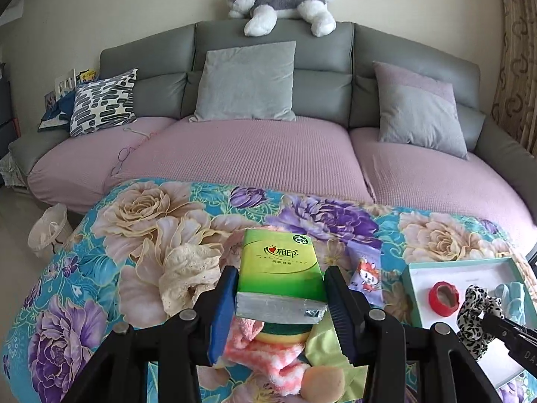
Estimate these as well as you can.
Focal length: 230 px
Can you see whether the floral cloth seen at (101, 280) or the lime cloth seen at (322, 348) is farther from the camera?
The floral cloth.
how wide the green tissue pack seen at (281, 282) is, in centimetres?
4.2 cm.
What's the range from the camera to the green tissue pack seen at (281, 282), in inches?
4.3 in.
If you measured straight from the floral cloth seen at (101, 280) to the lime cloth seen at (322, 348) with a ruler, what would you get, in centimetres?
33.7 cm.
